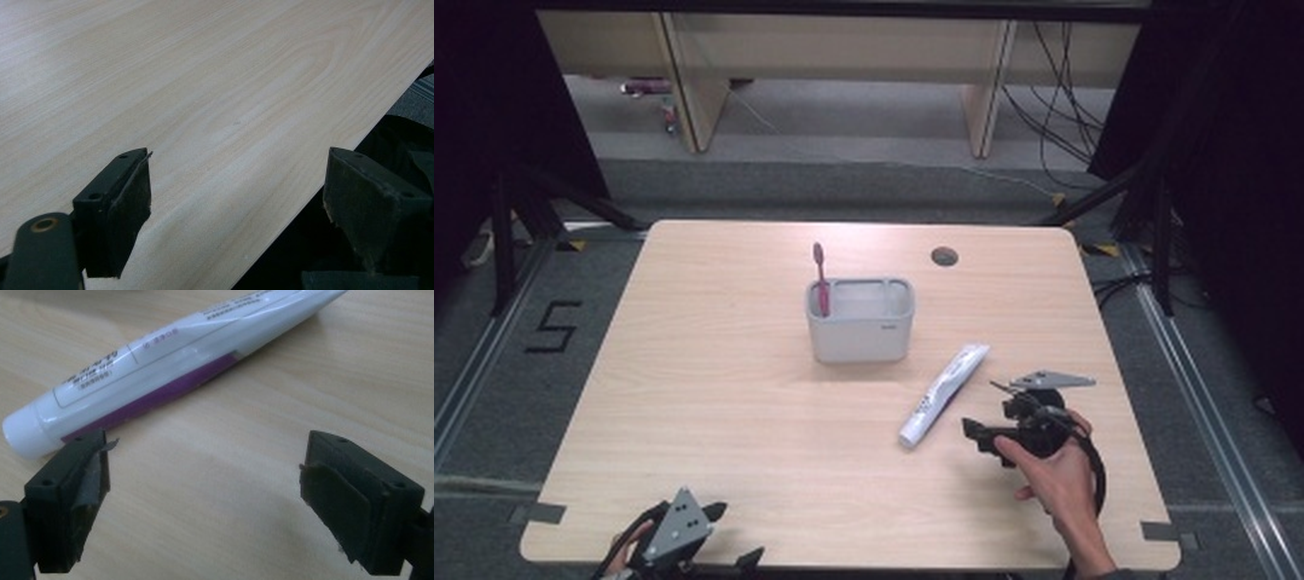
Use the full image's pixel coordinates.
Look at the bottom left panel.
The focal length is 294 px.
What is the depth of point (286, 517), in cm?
13.0
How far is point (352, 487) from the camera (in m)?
0.071
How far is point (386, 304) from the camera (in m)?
0.170
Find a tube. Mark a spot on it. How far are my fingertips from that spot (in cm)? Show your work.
Where the fingertips would meet: pixel (201, 444), depth ≈ 11.2 cm
Tube: pixel (177, 367), depth ≈ 15.3 cm
Ahead = object depth - fingertip depth = 15.3 - 11.2 = 4.1 cm
Right of the fingertips ≈ -1.0 cm
Down from the fingertips ≈ -3.8 cm
Distance = √(ahead² + right² + down²) = √(4.1² + (-1.0)² + (-3.8)²) = 5.7 cm
